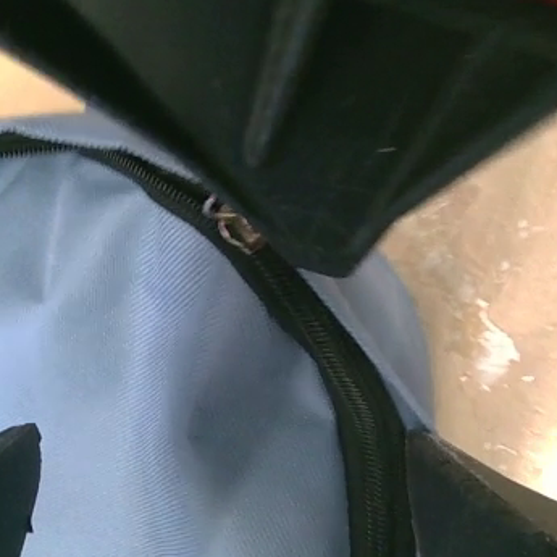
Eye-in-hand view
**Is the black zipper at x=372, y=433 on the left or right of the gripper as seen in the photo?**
The answer is right.

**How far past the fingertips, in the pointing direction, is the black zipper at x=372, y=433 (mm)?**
I'd say 5 millimeters.

